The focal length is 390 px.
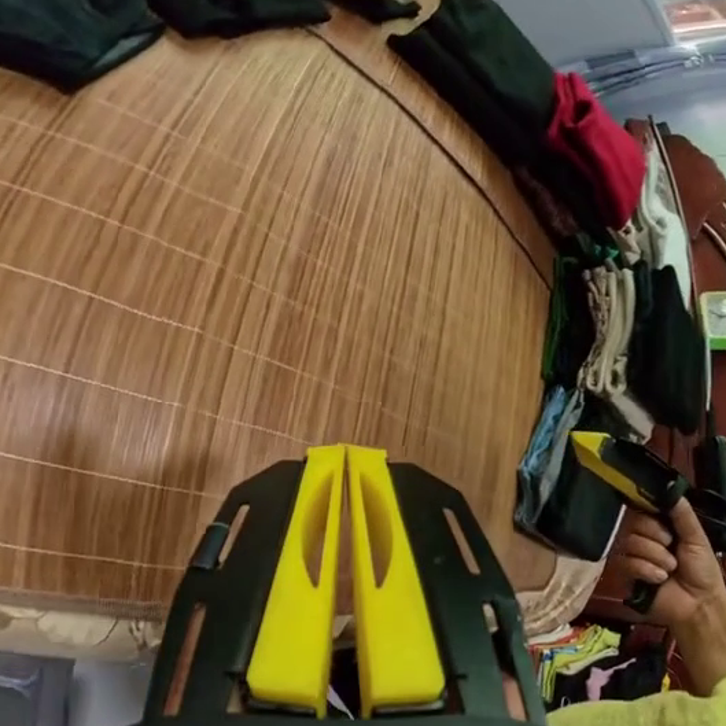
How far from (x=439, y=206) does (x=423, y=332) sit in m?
0.210

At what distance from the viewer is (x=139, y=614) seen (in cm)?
23.0

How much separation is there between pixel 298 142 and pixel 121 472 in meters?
0.383

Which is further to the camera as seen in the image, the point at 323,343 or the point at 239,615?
the point at 323,343

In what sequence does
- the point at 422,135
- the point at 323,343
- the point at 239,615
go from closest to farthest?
the point at 239,615, the point at 323,343, the point at 422,135

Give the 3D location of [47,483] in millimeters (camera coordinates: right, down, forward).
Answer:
(-225, 72, 209)

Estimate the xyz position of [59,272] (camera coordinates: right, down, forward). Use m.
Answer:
(-0.224, -0.082, 0.239)

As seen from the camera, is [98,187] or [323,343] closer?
[98,187]

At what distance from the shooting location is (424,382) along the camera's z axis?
505mm

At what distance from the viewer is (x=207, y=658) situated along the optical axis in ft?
0.170

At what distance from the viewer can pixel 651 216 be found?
74.0 cm

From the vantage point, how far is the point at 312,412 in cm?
38.1

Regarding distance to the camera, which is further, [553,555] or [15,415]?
[553,555]

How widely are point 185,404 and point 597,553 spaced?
33.43 inches

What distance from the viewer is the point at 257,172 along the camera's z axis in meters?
0.371

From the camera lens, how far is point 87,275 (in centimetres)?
25.4

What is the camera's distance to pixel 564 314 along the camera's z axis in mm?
822

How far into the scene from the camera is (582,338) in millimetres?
771

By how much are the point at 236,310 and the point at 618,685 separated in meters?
1.029

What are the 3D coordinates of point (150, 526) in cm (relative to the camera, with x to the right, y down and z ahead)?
(-16.8, 12.0, 25.5)

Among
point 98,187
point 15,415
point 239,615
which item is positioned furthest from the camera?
point 98,187

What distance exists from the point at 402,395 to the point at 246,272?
0.234 metres

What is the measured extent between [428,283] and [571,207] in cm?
49.9
